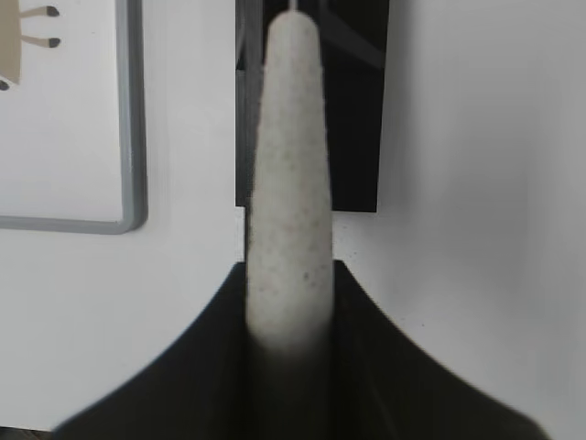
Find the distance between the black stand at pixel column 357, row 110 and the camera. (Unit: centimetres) It's roughly 23.7cm from the lens.
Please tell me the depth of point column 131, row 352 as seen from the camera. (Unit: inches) 11.2in, roughly.
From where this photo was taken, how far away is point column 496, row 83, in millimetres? That's 234mm.
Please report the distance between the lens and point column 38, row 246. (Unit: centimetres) 27.3cm from the camera.
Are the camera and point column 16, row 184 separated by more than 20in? No.
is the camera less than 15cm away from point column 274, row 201 Yes.
